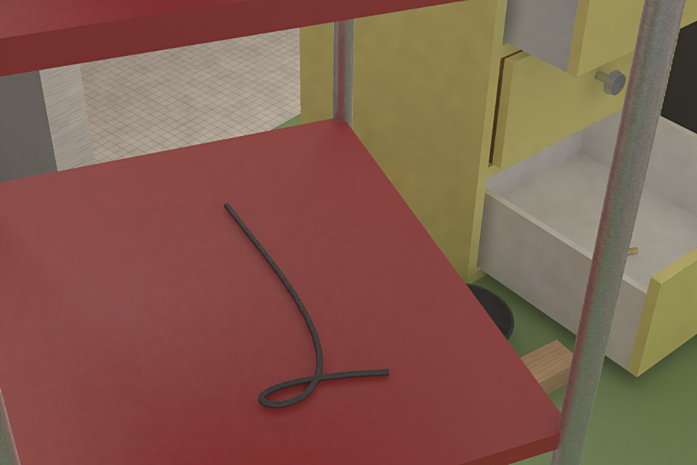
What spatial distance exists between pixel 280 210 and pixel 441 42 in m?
0.36

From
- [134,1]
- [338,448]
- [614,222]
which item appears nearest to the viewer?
[134,1]

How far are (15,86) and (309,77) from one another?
44.98 inches

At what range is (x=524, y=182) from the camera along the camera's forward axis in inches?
52.31

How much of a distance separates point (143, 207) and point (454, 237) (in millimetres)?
479

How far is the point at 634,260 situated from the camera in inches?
47.55

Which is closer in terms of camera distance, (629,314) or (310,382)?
(310,382)

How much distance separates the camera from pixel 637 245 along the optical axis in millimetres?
1230

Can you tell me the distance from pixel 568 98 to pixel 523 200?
0.675 ft

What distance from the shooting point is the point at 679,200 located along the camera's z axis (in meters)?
1.29

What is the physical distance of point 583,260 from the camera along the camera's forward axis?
1.06 metres

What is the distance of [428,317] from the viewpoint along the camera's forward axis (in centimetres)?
68.8

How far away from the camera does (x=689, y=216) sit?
127.6 centimetres

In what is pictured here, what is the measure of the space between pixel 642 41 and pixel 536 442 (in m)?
0.25

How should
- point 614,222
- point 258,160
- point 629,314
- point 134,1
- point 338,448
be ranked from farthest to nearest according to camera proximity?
1. point 629,314
2. point 258,160
3. point 338,448
4. point 614,222
5. point 134,1

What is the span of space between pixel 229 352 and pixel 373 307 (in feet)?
0.33

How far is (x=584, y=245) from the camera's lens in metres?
1.23

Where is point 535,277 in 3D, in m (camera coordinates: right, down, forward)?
(0.199, 0.048, 1.128)

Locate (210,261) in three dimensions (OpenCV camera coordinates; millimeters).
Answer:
(-95, 20, 729)

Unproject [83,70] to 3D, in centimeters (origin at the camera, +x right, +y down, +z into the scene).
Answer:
(-76.3, -46.8, 304.9)

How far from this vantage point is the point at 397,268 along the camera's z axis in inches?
28.61

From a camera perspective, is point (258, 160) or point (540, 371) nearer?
point (258, 160)
